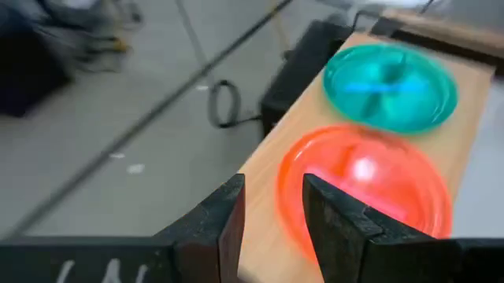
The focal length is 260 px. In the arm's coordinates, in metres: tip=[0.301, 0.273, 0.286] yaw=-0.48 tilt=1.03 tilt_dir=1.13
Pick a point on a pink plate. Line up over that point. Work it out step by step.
Pink plate: pixel (371, 189)
Going straight down, the gripper lands at: (278, 268)
Gap right in the picture ≈ 0.097 m
Gap up in the picture ≈ 0.069 m
Picture right, in the arm's axes = (cos(yaw), sin(yaw)) = (cos(-0.48), sin(-0.48)) = (0.887, -0.462)
Picture up, in the arm's axes = (-sin(yaw), cos(yaw)) = (0.462, 0.887)
Move = gap right * picture right + gap up * picture up = 0.097 * (0.887, -0.462) + 0.069 * (0.462, 0.887) = (0.118, 0.016) m
Target = tip + move = (0.301, 0.273) + (0.118, 0.016) = (0.419, 0.289) m
Length of the move = sqrt(0.118^2 + 0.016^2) = 0.119 m
Already lined up (within 0.02 m)? 0.119 >= 0.02, so no
